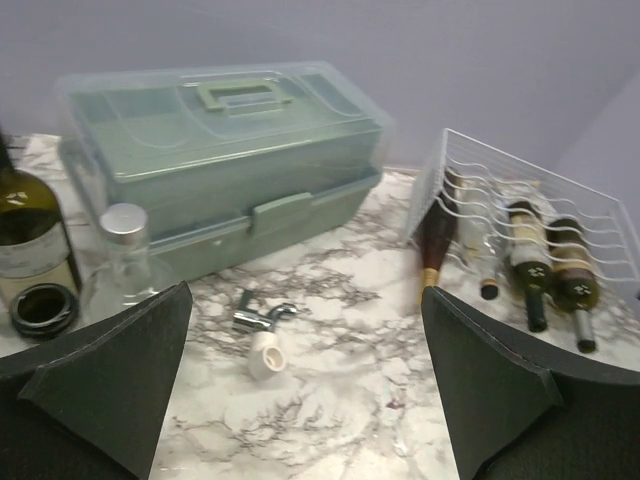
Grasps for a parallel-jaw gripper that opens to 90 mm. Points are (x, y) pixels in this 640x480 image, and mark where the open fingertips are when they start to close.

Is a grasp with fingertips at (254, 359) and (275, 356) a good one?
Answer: No

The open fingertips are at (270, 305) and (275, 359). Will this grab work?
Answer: No

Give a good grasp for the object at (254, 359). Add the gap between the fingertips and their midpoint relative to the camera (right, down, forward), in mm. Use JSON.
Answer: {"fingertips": [[240, 360], [288, 355]], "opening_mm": 59, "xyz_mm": [-71, 139, 480]}

